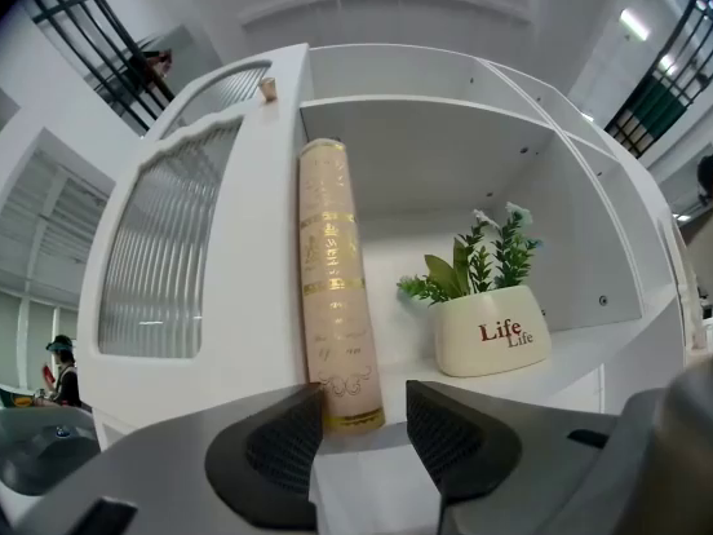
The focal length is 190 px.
The photo places the book at a depth of 4 inches.
